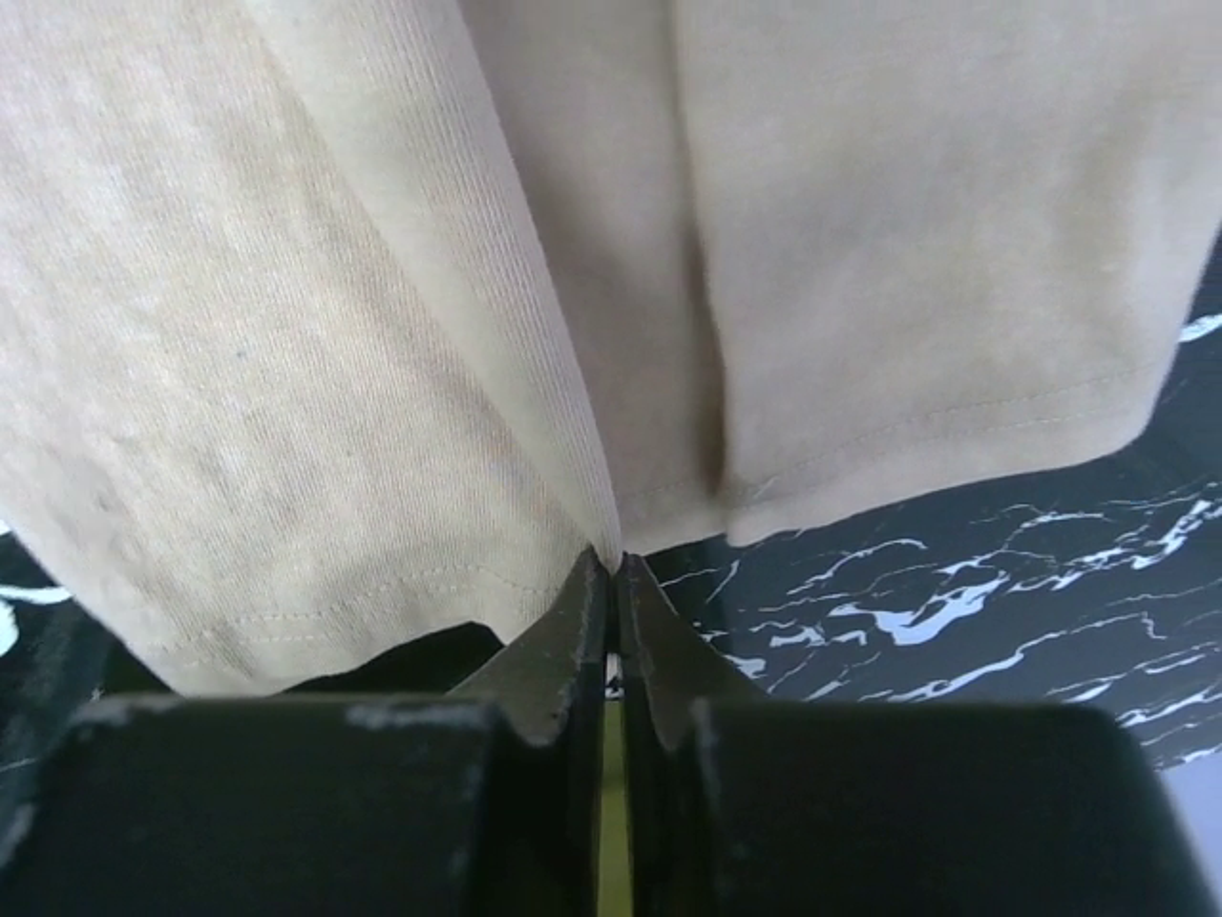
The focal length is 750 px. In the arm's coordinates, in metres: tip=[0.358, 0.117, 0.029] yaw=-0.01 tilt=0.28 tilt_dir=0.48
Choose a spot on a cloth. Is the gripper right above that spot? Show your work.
Cloth: at (401, 304)
Spot straight below the gripper: (600, 536)
Offset right in the image ≈ -0.029 m
Offset up in the image ≈ 0.050 m
Image right, in the arm's axes = (cos(yaw), sin(yaw)) = (cos(-0.01), sin(-0.01)) = (1.000, -0.010)
Image up, in the arm's axes = (-sin(yaw), cos(yaw)) = (0.010, 1.000)
Move = offset right * image right + offset up * image up = -0.029 * (1.000, -0.010) + 0.050 * (0.010, 1.000) = (-0.029, 0.050) m
New position = tip + move = (0.358, 0.117) + (-0.029, 0.050) = (0.329, 0.167) m
Distance to move = sqrt((-0.029)^2 + 0.050^2) = 0.058 m
Lined up (within 0.02 m)? 0.058 >= 0.02, so no
